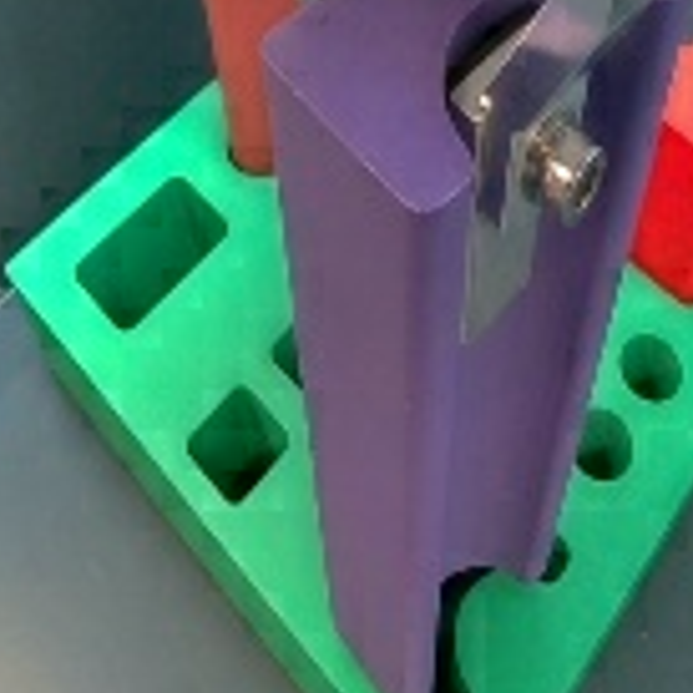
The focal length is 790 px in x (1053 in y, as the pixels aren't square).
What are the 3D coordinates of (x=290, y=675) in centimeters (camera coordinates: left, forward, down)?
(1.9, 27.5, 8.7)

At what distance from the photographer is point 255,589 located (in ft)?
0.809

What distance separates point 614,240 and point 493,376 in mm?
38

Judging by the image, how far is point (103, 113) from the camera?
1.245ft

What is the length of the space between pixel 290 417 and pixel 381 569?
9.3 cm

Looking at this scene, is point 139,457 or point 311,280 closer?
point 311,280

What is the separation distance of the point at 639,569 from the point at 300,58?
6.84 inches

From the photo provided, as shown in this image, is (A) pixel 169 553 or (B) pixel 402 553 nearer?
(B) pixel 402 553

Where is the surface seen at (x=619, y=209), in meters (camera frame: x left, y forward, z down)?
(-0.054, 0.154, -0.020)

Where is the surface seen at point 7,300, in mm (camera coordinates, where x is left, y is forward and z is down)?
(152, 364, -15)

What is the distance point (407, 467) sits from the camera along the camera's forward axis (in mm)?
151

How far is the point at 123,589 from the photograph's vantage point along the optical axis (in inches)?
11.75

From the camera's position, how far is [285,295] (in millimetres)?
294

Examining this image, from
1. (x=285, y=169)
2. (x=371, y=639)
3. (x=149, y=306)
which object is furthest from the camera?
(x=149, y=306)

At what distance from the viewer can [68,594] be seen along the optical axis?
0.981 feet

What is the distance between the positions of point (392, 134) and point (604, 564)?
0.162 m

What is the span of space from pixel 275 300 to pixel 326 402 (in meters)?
0.132

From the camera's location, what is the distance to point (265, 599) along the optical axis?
24.3 cm

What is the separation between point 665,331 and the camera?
0.915 ft

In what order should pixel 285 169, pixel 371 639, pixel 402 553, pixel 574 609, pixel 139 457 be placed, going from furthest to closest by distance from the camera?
pixel 139 457 > pixel 574 609 > pixel 371 639 > pixel 402 553 > pixel 285 169

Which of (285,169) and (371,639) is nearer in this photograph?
(285,169)

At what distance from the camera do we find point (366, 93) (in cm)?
12.1

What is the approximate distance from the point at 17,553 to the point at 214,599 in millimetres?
79
